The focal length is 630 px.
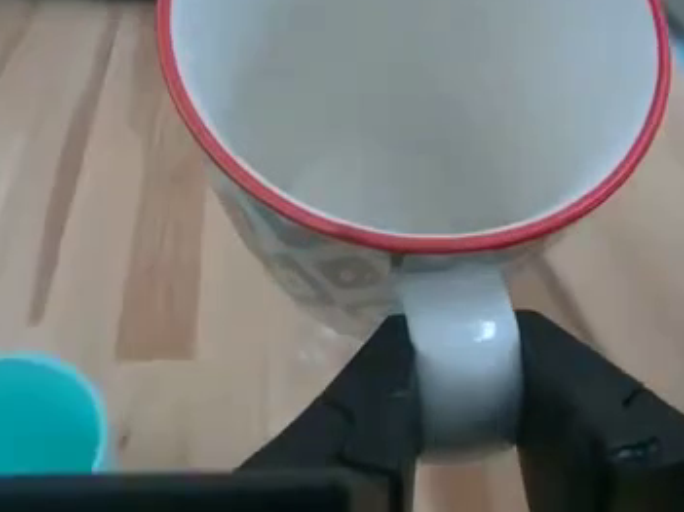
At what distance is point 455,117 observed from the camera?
143 mm

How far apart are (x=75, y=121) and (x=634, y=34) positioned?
1.605ft

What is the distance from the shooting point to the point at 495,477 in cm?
36.9

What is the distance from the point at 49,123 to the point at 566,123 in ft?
1.574

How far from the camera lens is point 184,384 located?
0.383 metres

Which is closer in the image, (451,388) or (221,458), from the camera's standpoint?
(451,388)

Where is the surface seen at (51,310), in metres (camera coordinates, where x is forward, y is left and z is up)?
(0.403, 0.177, -0.033)

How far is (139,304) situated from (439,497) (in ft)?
0.714

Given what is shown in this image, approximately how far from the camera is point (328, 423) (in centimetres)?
6.9

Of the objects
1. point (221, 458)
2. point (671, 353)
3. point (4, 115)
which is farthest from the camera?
point (4, 115)

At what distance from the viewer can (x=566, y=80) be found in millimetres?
117

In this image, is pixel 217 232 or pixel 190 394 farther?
pixel 217 232

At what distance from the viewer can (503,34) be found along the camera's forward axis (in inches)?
4.99

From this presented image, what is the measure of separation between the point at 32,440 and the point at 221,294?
0.150 metres

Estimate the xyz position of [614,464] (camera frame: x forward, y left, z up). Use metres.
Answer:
(0.061, -0.027, -0.021)

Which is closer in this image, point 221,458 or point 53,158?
point 221,458

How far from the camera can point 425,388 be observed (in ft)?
0.298

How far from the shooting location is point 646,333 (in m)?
0.264

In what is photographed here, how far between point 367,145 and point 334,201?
0.016m

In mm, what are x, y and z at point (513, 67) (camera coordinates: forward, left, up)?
(128, -36, 39)

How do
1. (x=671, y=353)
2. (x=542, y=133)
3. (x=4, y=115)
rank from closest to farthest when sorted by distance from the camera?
(x=542, y=133) → (x=671, y=353) → (x=4, y=115)

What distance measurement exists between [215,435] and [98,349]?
3.53 inches

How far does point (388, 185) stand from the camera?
0.152m
